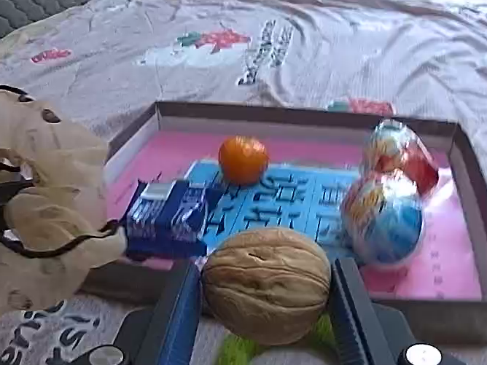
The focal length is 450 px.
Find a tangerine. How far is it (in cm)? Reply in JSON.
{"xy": [243, 161], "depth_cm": 34.9}
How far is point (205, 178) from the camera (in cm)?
37.2
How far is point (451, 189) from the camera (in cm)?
34.0
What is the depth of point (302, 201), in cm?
34.0
